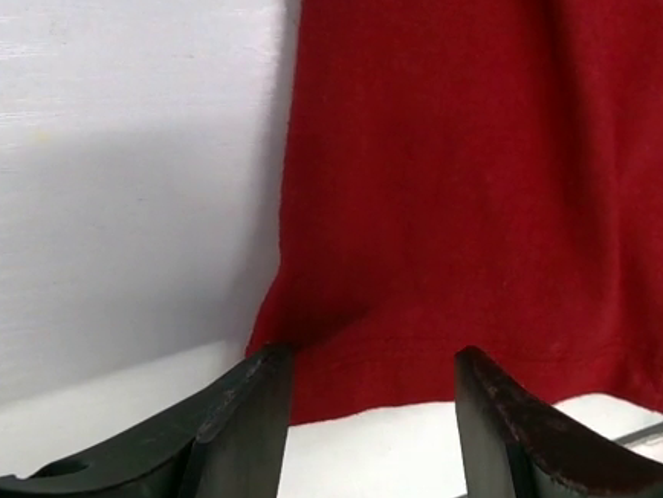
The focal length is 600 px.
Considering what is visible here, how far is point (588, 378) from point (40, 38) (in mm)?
192

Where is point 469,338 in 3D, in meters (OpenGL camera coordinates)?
(0.043, -0.028, -0.180)

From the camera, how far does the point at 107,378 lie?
0.151 meters

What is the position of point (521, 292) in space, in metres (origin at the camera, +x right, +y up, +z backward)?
(0.058, -0.013, -0.178)

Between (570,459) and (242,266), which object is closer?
(570,459)

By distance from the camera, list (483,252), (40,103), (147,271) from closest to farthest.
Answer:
(40,103) < (147,271) < (483,252)

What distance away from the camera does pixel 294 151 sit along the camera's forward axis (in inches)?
5.50

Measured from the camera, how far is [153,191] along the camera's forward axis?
134 millimetres

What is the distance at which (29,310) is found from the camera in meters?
0.137

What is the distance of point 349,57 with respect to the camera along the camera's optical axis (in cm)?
13.2

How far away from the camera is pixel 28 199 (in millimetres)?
127

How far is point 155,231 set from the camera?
13.8 cm

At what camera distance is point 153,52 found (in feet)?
0.399

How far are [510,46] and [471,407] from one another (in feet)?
0.286

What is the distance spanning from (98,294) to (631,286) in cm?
16.3

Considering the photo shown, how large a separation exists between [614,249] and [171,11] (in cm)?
13.6

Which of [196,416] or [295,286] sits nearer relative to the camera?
[196,416]

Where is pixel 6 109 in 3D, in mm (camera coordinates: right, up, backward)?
(-59, 26, -118)

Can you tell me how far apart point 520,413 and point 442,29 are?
0.288ft

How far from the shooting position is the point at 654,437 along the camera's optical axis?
0.268 m

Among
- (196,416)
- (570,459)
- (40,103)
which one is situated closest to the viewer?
(570,459)

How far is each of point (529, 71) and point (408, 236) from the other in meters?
0.052

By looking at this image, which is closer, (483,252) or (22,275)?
(22,275)
